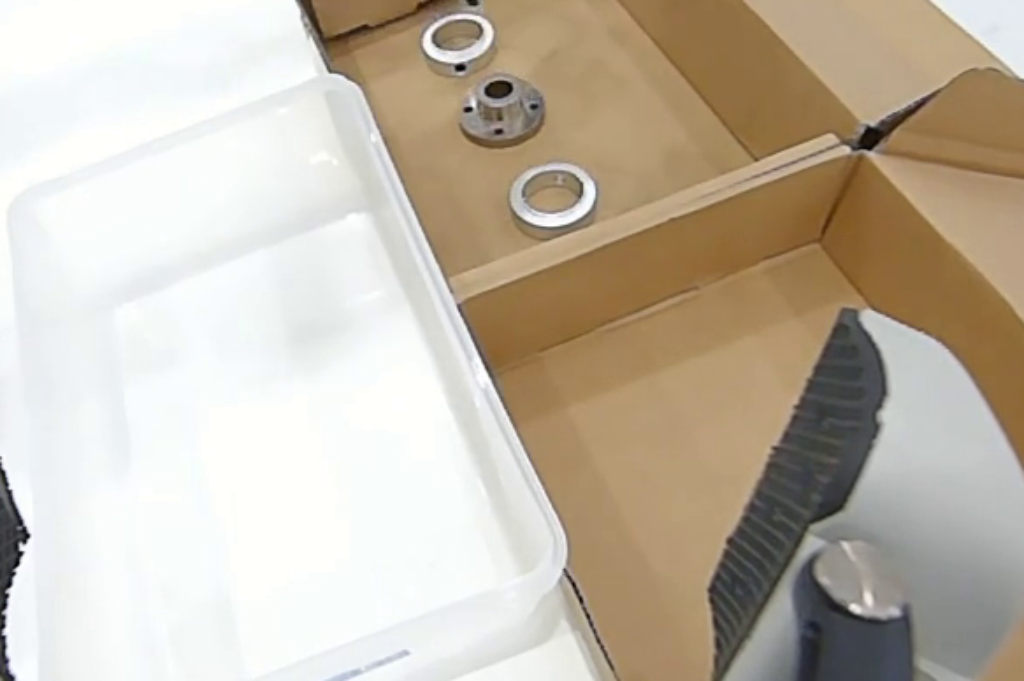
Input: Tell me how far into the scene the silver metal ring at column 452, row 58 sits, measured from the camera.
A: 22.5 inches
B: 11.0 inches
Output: A
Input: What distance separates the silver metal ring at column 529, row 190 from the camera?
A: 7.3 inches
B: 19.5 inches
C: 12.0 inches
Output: B
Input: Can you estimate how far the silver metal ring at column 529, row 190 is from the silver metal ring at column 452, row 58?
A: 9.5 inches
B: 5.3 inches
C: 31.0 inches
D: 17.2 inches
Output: B
